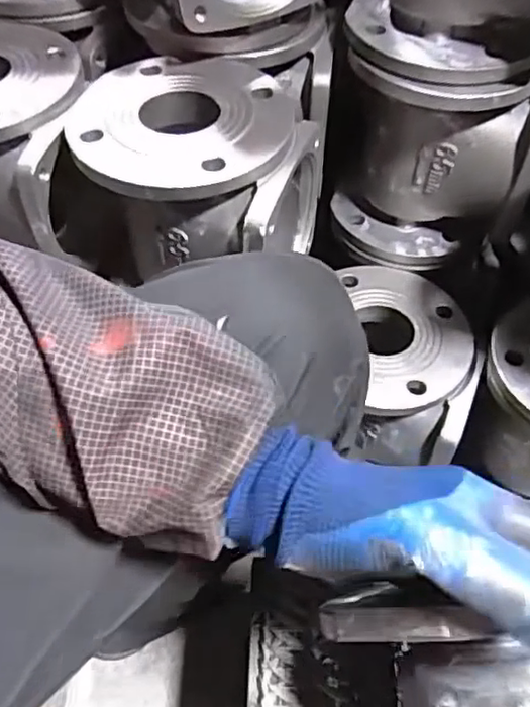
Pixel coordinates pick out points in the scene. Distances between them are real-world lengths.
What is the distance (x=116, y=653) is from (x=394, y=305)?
444 millimetres

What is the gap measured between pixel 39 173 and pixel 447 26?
353mm

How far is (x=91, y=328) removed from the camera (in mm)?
267

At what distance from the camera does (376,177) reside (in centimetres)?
65.6

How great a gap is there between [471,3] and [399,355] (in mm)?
296

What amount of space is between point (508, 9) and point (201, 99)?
25.0cm

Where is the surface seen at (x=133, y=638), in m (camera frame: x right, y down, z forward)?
(-0.124, 0.270, 0.591)

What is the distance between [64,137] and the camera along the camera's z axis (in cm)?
48.9

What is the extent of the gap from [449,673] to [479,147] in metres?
0.462

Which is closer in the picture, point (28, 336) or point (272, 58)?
point (28, 336)

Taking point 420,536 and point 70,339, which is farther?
point 70,339

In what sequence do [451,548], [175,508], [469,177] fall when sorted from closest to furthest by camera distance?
[451,548] < [175,508] < [469,177]

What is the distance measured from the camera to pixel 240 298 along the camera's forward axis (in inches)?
12.55

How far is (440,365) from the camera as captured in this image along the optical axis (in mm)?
606

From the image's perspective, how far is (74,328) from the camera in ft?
0.868

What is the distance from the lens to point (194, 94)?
20.25 inches

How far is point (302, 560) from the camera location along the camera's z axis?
261mm

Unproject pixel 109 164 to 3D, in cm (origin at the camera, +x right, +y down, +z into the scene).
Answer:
(-11.5, -14.0, 46.6)

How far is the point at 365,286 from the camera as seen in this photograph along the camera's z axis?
0.665 meters

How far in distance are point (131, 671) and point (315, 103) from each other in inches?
22.67

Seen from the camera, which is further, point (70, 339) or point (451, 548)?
point (70, 339)

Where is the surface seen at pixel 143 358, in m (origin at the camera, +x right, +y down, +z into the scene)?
(-0.051, 0.002, 0.263)

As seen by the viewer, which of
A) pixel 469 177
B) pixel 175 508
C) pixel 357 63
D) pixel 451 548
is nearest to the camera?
pixel 451 548
